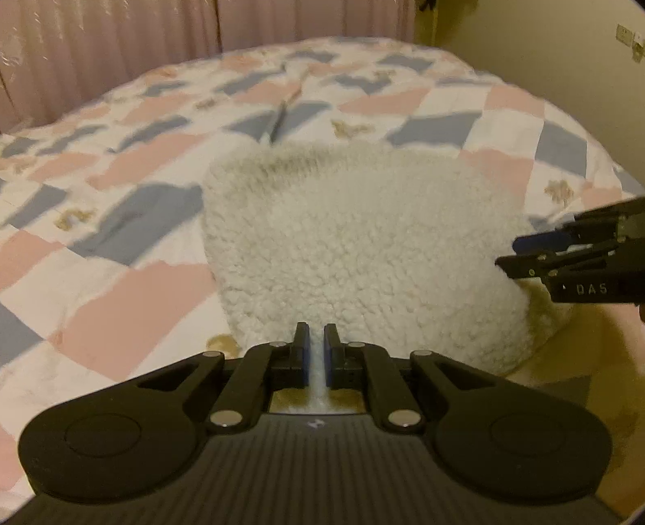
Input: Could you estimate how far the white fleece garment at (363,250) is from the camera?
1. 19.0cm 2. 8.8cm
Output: 1
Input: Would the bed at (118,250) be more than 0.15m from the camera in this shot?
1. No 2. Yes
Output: 2
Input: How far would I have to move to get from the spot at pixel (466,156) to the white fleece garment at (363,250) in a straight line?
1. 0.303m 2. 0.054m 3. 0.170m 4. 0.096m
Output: 1
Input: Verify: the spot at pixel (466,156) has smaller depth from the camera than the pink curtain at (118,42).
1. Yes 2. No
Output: 1
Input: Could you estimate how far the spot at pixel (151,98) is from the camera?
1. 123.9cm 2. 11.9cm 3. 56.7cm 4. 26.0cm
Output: 3
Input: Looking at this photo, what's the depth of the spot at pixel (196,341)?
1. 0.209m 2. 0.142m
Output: 1
